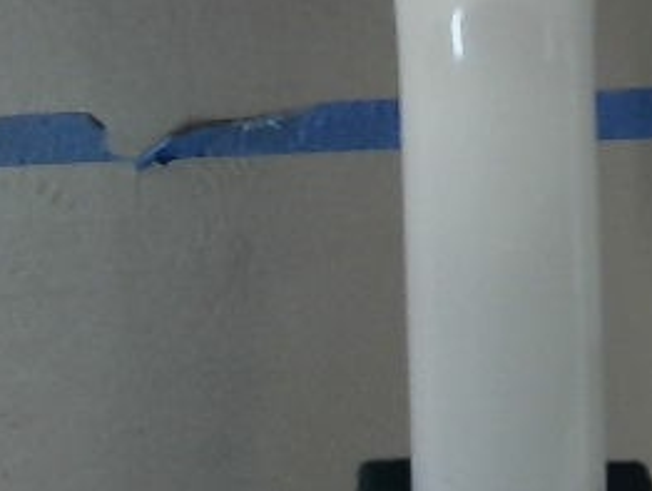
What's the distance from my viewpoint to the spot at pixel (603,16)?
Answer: Roughly 198 millimetres
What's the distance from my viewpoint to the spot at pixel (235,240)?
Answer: Roughly 222 millimetres
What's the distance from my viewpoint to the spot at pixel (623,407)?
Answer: Roughly 232 millimetres
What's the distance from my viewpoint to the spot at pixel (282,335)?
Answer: Roughly 230 millimetres
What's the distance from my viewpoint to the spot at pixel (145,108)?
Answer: Roughly 212 millimetres
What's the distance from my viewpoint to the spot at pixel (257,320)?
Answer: Roughly 229 millimetres
